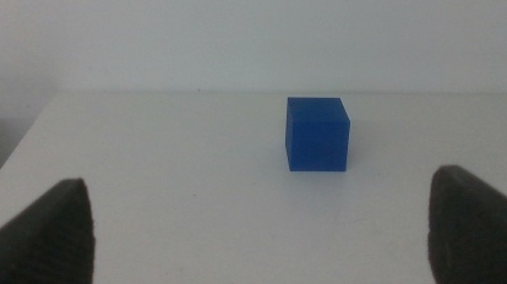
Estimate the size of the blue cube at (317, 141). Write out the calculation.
Real span ≈ 6.9 cm
Endpoints: (317, 98), (317, 170)
Apparent span = 170 − 98 = 72 px
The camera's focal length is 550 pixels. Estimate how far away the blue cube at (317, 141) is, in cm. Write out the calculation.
Distance from the camera = focal length × real span / apparent span = 550 × 6.9 / 72 = 52.7 cm
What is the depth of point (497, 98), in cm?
65.3
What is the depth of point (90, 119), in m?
0.605
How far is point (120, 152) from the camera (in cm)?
53.9
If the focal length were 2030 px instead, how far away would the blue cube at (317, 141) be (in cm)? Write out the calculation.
Distance from the camera = focal length × real span / apparent span = 2030 × 6.9 / 72 = 194.5 cm
